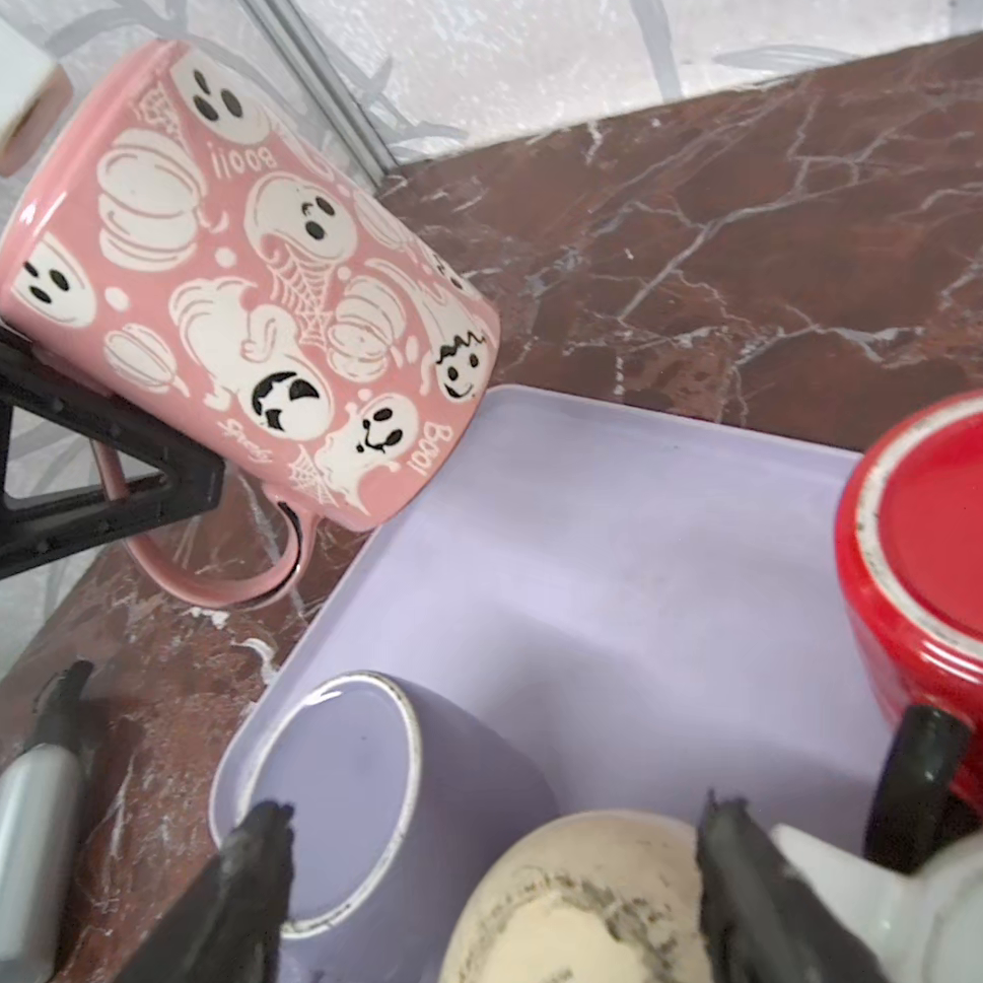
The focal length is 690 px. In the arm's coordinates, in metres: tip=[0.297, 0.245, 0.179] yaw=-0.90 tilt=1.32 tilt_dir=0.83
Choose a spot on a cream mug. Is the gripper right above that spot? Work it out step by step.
Cream mug: at (580, 935)
Spot straight below the gripper: (675, 953)
Error right in the picture ≈ -0.020 m
Error up in the picture ≈ 0.006 m
Picture right, in the arm's axes = (cos(yaw), sin(yaw)) = (cos(-0.90), sin(-0.90)) = (0.622, -0.783)
Picture up, in the arm's axes = (-sin(yaw), cos(yaw)) = (0.783, 0.622)
Move = error right × picture right + error up × picture up = -0.020 × (0.622, -0.783) + 0.006 × (0.783, 0.622) = (-0.008, 0.019) m
Target = tip + move = (0.297, 0.245) + (-0.008, 0.019) = (0.289, 0.264) m
Length of the move = √((-0.008)² + 0.019²) = 0.021 m
Lined up (within 0.02 m)? 0.021 ≥ 0.02, so no
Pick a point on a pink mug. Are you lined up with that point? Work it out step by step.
Pink mug: at (254, 281)
Spot straight below the gripper: (675, 953)
Error right in the picture ≈ -0.043 m
Error up in the picture ≈ 0.118 m
Picture right, in the arm's axes = (cos(yaw), sin(yaw)) = (cos(-0.90), sin(-0.90)) = (0.622, -0.783)
Picture up, in the arm's axes = (-sin(yaw), cos(yaw)) = (0.783, 0.622)
Move = error right × picture right + error up × picture up = -0.043 × (0.622, -0.783) + 0.118 × (0.783, 0.622) = (0.066, 0.107) m
Target = tip + move = (0.297, 0.245) + (0.066, 0.107) = (0.363, 0.352) m
Length of the move = √(0.066² + 0.107²) = 0.126 m
Lined up (within 0.02 m)? 0.126 ≥ 0.02, so no
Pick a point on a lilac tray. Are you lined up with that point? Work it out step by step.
Lilac tray: at (590, 567)
Spot straight below the gripper: (675, 953)
Error right in the picture ≈ -0.037 m
Error up in the picture ≈ 0.159 m
Picture right, in the arm's axes = (cos(yaw), sin(yaw)) = (cos(-0.90), sin(-0.90)) = (0.622, -0.783)
Picture up, in the arm's axes = (-sin(yaw), cos(yaw)) = (0.783, 0.622)
Move = error right × picture right + error up × picture up = -0.037 × (0.622, -0.783) + 0.159 × (0.783, 0.622) = (0.101, 0.128) m
Target = tip + move = (0.297, 0.245) + (0.101, 0.128) = (0.398, 0.373) m
Length of the move = √(0.101² + 0.128²) = 0.163 m
Lined up (within 0.02 m)? 0.163 ≥ 0.02, so no
